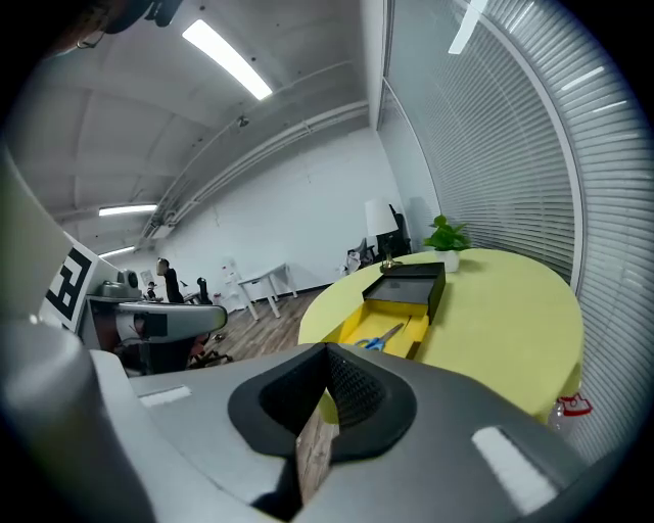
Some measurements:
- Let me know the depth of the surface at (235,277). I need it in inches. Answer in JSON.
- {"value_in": 128.6}
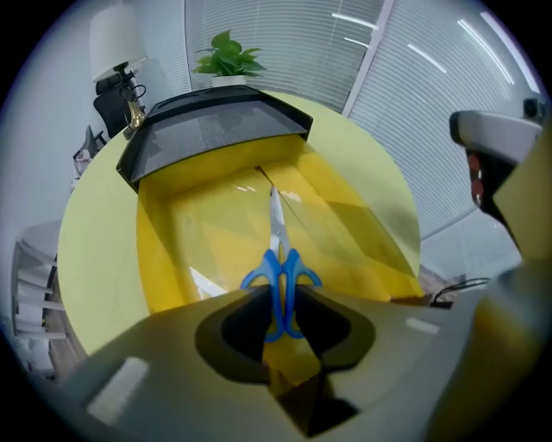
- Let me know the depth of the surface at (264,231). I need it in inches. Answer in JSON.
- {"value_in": 5.2}
